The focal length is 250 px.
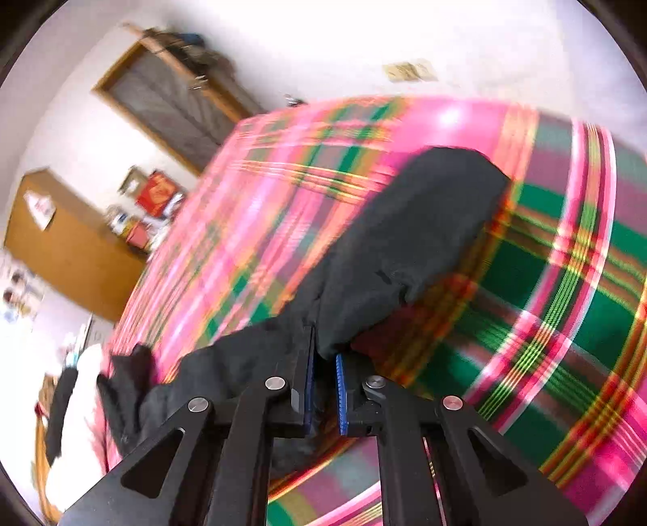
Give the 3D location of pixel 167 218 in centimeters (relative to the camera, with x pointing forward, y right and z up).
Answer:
(211.5, -155.0, 53.7)

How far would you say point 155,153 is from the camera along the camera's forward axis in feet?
6.221

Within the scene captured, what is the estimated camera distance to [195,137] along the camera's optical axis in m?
2.248

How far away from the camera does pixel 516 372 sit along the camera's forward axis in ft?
0.324

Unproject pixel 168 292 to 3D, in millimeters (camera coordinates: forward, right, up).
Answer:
(578, -410, -55)

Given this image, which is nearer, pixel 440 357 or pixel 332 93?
pixel 440 357

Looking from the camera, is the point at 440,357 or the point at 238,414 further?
the point at 440,357

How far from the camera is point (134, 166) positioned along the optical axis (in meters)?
1.791

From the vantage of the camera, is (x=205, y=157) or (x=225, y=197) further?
(x=205, y=157)

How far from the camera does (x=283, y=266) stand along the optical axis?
286 mm

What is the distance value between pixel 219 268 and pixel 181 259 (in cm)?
29.1

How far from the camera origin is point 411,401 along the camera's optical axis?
68 millimetres

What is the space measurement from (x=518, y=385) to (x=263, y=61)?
1.978 m

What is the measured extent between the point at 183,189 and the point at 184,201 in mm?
162

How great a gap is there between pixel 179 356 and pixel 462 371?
0.441 metres

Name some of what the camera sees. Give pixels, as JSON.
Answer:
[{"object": "sleeve", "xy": [408, 242]}, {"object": "bedspread", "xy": [566, 283]}]

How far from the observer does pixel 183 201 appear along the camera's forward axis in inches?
85.36

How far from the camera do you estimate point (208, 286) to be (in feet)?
1.376
